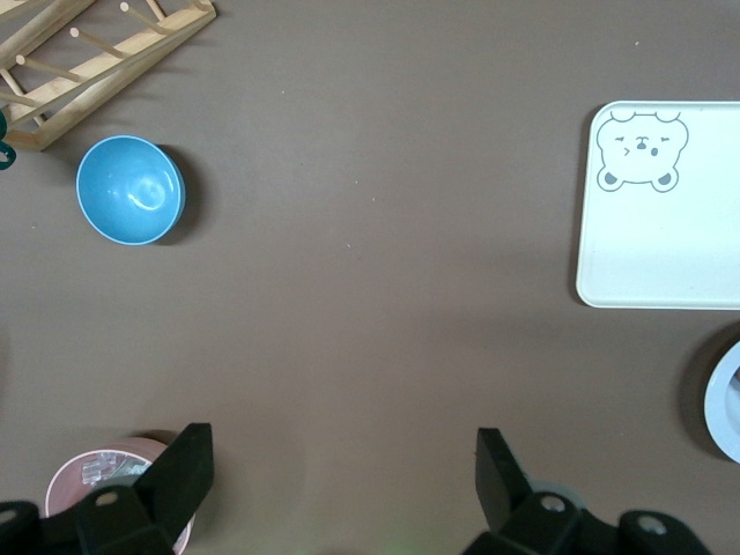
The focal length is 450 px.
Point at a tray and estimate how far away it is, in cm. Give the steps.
Position in the image: (661, 191)
Endpoints: (657, 102), (657, 308)
Size in pixels = 308 - 102 = 206 px
True size ≈ 27.0 cm
Depth = focal length × true size / size in pixels = 450 × 27.0 / 206 = 59.0 cm
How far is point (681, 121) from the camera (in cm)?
56.8
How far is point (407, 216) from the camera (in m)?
0.604
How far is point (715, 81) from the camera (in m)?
0.560
